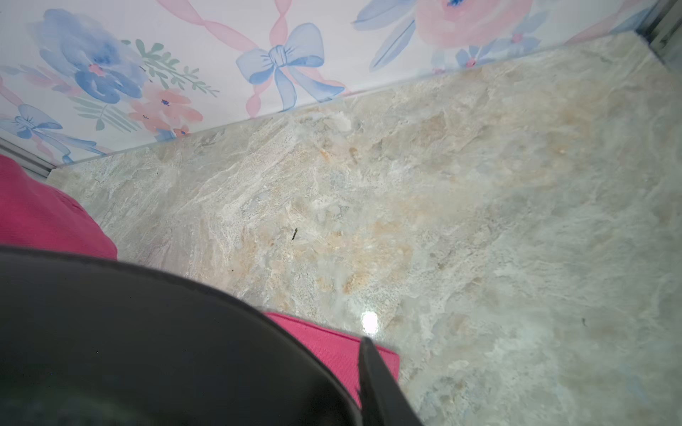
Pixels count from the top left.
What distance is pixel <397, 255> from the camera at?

281 mm

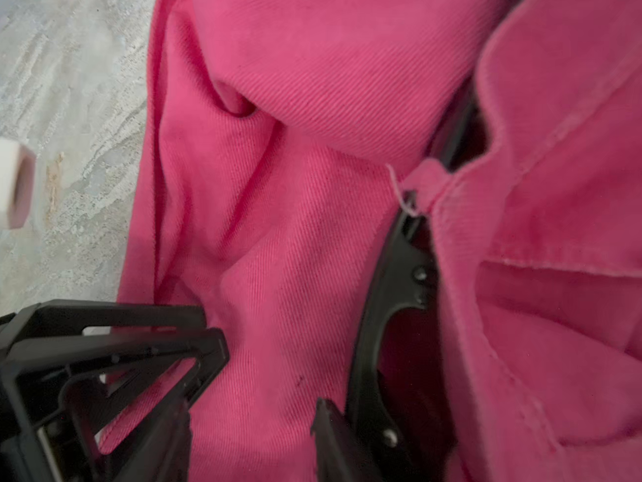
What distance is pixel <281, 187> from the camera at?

153 mm

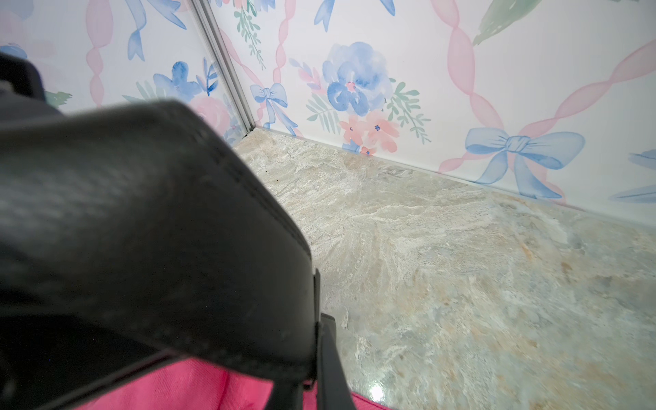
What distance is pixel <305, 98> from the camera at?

581 mm

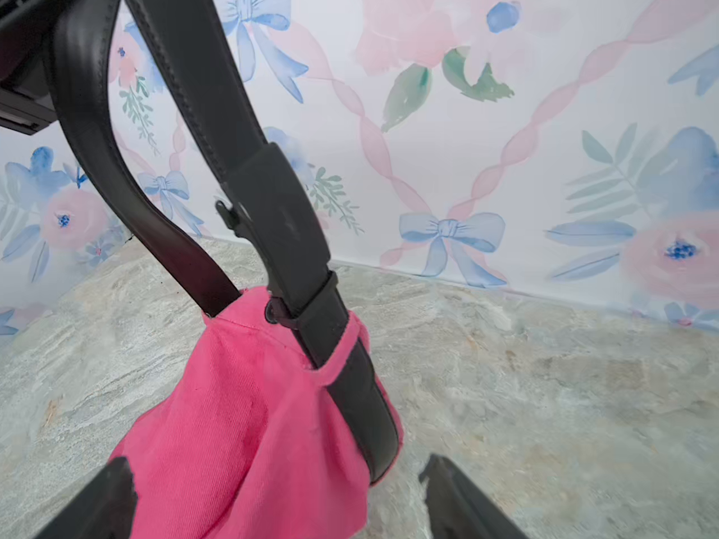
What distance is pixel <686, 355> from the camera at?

528 mm

